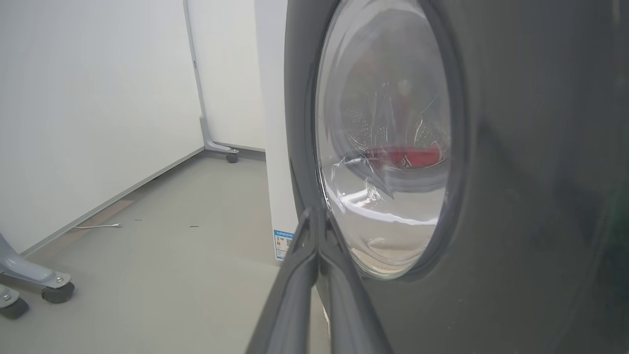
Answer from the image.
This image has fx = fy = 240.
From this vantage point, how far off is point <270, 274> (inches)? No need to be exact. The distance between the lens and point <270, 274> is 24 in.
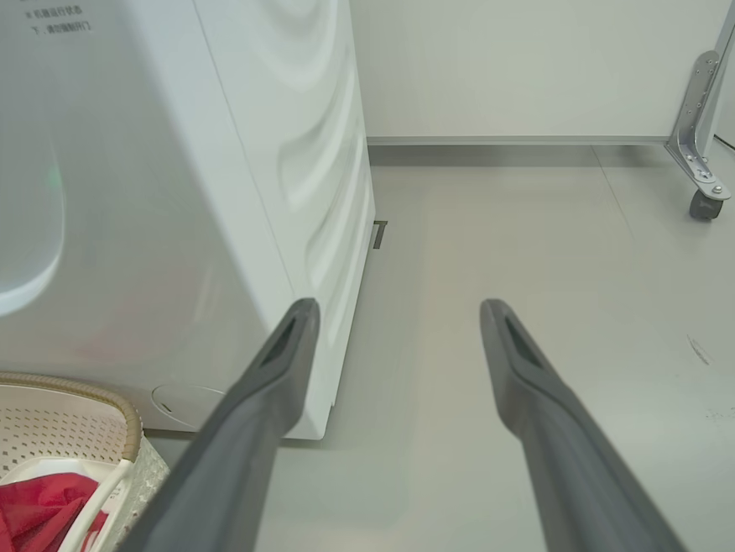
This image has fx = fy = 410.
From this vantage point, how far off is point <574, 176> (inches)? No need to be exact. The distance between the lens and point <574, 176> is 34 in.
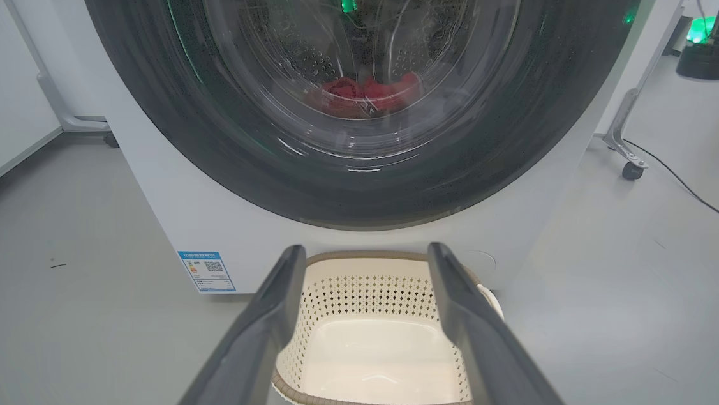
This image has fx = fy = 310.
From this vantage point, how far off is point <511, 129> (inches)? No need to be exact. The distance between the lens and point <511, 129> is 13 in.
